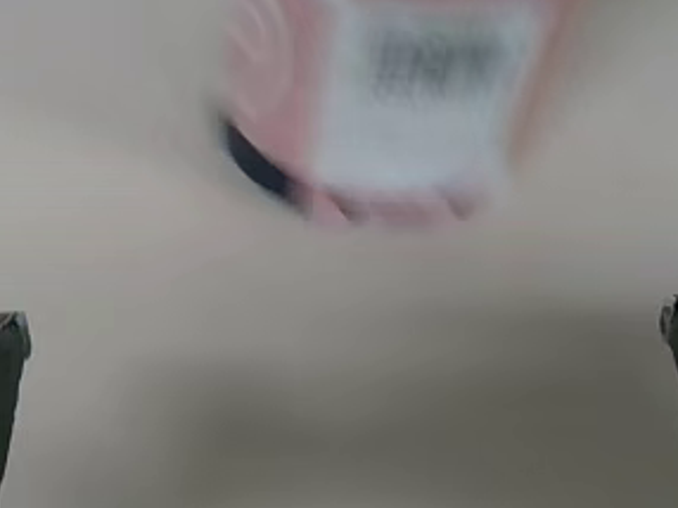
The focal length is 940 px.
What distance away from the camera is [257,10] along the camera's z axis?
0.529 feet

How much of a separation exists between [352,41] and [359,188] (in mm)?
35

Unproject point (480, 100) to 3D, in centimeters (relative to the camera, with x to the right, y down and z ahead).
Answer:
(2.5, -2.7, 16.8)

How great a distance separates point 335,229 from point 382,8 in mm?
47

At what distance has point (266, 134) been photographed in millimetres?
177

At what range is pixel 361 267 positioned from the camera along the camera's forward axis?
0.17 meters

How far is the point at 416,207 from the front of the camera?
18.7 cm

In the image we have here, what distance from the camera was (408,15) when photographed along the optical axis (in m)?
0.15

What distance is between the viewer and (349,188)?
0.592 feet

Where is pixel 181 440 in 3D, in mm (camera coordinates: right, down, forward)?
(-22, 25, 126)

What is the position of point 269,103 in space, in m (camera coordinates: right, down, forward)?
(-0.013, -0.028, 0.171)

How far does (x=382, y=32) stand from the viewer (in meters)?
0.15

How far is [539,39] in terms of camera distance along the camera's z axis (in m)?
0.16

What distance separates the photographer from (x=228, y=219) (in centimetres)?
17.5
